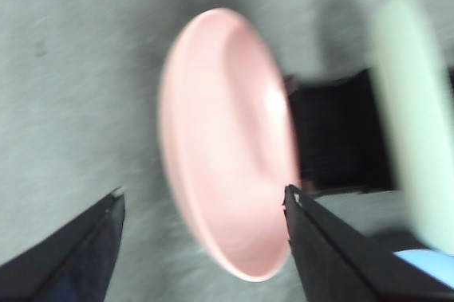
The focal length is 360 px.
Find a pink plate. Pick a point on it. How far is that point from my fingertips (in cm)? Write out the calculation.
Where the fingertips would meet: pixel (209, 198), depth ≈ 12.3 cm
Pink plate: pixel (223, 138), depth ≈ 29.9 cm
Ahead = object depth − fingertip depth = 29.9 − 12.3 = 17.6 cm
Right of the fingertips ≈ 1.3 cm
Down from the fingertips ≈ -0.7 cm
Total distance = √(ahead² + right² + down²) = √(17.6² + 1.3² + (-0.7)²) = 17.7 cm
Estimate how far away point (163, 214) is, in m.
0.353
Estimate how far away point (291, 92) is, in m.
0.321
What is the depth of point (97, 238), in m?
0.097
